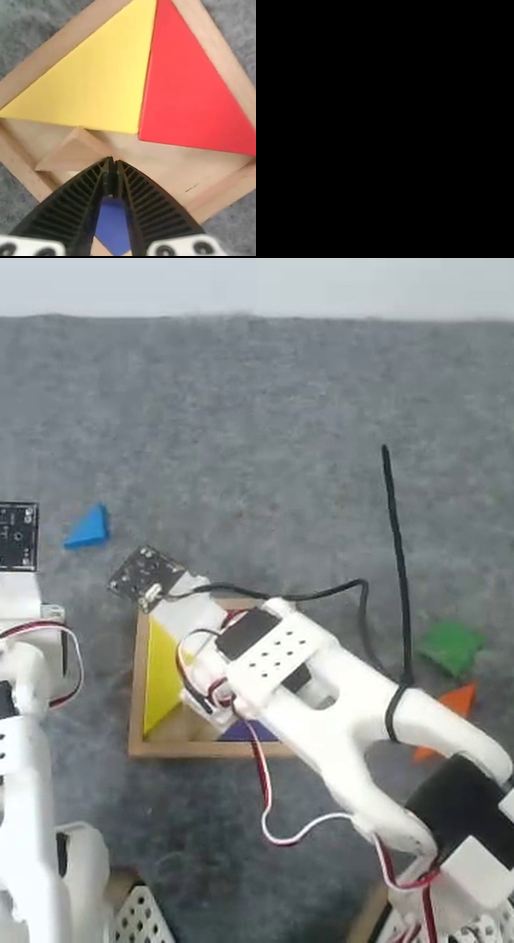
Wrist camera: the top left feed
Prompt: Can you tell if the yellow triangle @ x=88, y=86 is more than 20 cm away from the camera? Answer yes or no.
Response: no

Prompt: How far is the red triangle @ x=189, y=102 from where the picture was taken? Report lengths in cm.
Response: Looks like 12.0 cm.

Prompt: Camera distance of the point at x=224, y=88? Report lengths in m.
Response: It's roughly 0.120 m from the lens.

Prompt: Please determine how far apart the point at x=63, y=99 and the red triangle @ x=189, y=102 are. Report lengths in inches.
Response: I'd say 2.5 in.

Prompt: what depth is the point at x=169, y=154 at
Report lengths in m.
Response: Close to 0.131 m.

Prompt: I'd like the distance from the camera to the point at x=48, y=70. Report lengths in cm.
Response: The depth is 11.5 cm.

